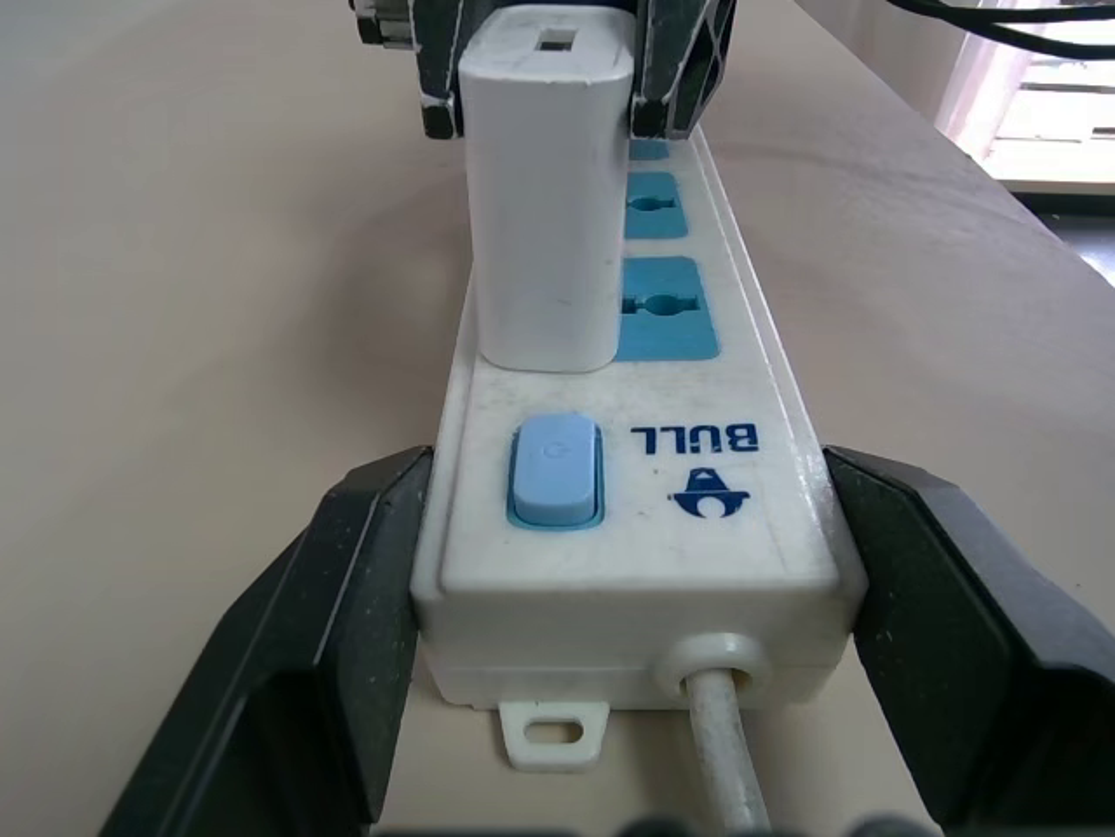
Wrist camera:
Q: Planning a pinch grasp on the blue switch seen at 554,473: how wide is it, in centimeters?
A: 1.2 cm
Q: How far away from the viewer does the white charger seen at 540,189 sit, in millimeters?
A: 90 mm
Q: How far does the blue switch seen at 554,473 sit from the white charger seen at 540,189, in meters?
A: 0.038 m
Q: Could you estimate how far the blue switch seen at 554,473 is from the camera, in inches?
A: 3.7 in
